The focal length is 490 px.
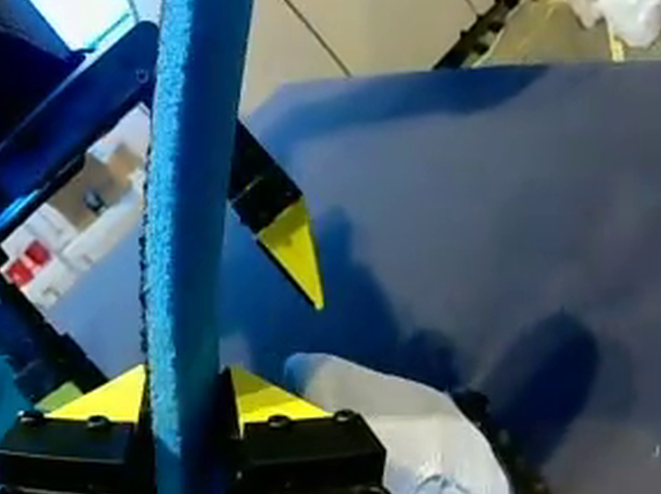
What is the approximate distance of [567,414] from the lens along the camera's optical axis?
0.183 metres

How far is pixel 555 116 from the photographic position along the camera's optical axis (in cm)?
32.1

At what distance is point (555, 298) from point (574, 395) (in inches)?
2.22

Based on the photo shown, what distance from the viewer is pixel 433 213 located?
1.144 ft

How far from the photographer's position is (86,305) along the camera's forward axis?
73.3cm

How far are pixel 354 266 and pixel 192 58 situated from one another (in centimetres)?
30.3

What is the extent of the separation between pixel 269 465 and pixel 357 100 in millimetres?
582

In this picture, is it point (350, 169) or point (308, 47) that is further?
point (308, 47)

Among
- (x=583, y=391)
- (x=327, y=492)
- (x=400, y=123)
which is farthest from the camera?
(x=400, y=123)

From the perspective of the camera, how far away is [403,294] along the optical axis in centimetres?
31.0

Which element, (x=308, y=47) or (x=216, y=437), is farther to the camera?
(x=308, y=47)

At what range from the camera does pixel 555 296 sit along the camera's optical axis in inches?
9.07

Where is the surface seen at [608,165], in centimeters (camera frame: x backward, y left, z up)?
(-25.7, -17.1, 4.0)

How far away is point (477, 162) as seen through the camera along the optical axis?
0.353 m

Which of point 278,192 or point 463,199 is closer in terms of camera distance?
point 278,192

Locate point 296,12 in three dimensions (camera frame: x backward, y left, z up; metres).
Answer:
(-1.983, 0.108, 1.024)

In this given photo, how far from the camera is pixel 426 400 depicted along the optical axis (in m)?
0.126

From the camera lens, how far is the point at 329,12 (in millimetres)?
2029

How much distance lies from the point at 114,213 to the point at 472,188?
61.35 inches

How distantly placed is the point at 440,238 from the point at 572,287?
11.2 cm

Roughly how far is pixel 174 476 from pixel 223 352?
31.2 centimetres

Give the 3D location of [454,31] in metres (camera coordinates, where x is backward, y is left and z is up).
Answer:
(-2.291, -0.690, 1.055)

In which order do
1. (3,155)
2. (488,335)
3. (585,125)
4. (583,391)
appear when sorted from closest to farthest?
(3,155), (583,391), (488,335), (585,125)
